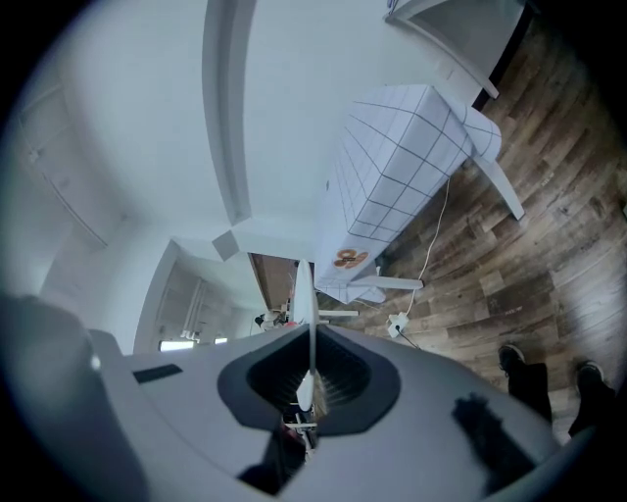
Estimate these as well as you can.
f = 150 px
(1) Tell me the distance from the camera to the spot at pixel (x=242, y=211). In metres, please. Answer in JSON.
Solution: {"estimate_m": 1.30}
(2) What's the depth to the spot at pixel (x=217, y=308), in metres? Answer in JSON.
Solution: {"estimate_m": 3.99}
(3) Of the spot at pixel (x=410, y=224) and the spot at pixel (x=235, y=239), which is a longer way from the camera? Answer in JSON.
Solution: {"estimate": "spot at pixel (x=235, y=239)"}
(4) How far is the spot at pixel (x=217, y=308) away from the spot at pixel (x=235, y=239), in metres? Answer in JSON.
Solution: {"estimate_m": 3.94}
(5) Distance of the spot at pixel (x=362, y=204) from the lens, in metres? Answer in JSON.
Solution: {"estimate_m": 0.34}
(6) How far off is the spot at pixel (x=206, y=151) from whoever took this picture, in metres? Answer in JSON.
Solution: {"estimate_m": 0.65}
